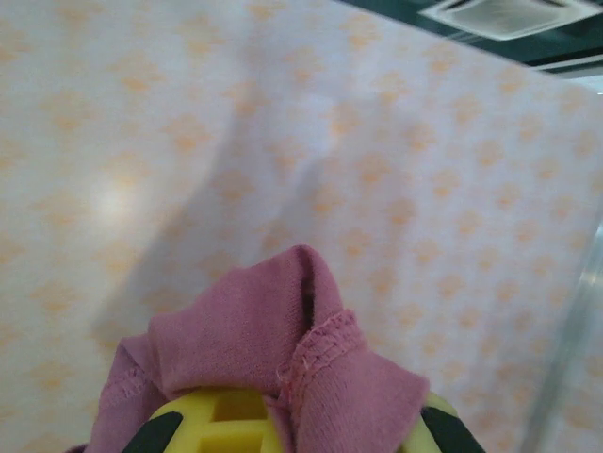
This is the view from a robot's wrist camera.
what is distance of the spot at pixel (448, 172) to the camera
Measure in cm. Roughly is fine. Approximately 64 cm.
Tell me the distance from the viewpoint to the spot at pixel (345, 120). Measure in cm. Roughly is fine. Looks like 56 cm.
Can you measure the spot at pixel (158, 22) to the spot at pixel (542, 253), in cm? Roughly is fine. 79 cm
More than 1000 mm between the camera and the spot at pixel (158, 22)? no
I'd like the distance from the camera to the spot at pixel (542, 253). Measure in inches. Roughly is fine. 29 in from the camera.
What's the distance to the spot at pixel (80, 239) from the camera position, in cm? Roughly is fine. Roughly 50 cm from the viewpoint.
